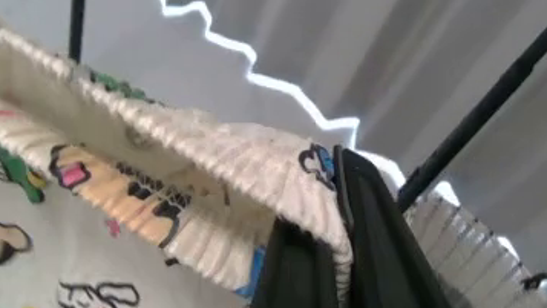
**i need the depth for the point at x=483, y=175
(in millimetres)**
It's about 1196 mm away.

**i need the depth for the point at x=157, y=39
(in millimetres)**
It's about 1433 mm away.

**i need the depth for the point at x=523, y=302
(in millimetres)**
It's about 805 mm away.

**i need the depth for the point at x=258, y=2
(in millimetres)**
It's about 1305 mm away.

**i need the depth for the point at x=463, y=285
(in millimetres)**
It's about 898 mm away.

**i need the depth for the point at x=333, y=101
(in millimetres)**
It's about 1334 mm away.

